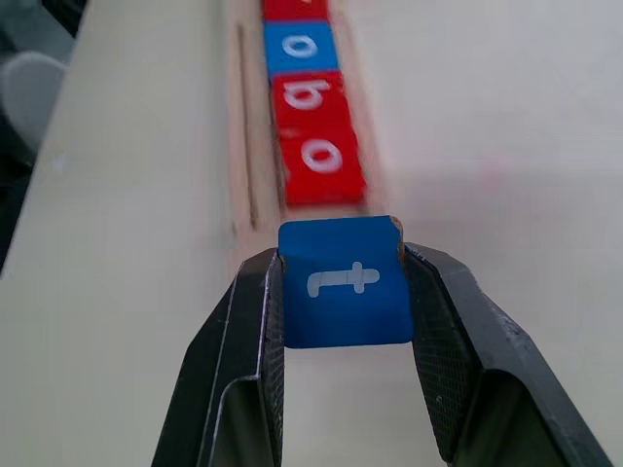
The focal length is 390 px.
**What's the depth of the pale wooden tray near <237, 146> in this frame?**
The camera's distance to the pale wooden tray near <237, 146> comes out to 153 millimeters.

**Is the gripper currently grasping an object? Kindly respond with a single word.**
Yes

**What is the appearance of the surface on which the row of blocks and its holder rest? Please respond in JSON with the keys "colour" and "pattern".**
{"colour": "off-white", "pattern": "plain"}

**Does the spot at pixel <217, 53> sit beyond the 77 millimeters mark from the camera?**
Yes

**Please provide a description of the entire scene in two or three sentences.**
A dark two-jawed gripper holds a blue block marked with a white letter resembling a "t" turned on its side. Beyond it, a pale wooden holder contains a row of red and blue blocks, several of which bear white letters. The holder rests on a plain, light-coloured surface.

